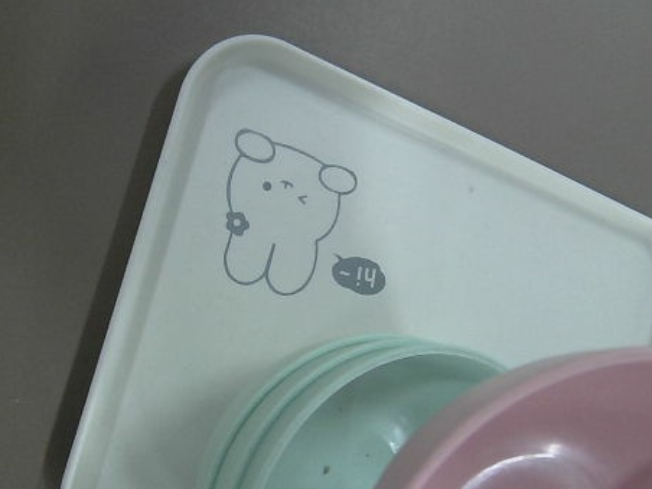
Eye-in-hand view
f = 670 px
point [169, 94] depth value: 26.5 cm
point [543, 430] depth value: 20.1 cm
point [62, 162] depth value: 24.7 cm
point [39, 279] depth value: 24.4 cm
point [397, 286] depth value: 31.4 cm
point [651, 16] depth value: 38.9 cm
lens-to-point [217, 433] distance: 26.7 cm
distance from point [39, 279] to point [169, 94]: 8.7 cm
